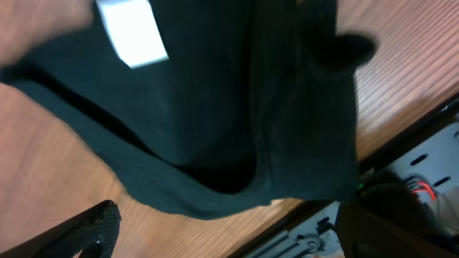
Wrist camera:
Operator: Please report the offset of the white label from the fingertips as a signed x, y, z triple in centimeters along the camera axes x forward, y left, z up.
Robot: (9.5, 8.1, 12.5)
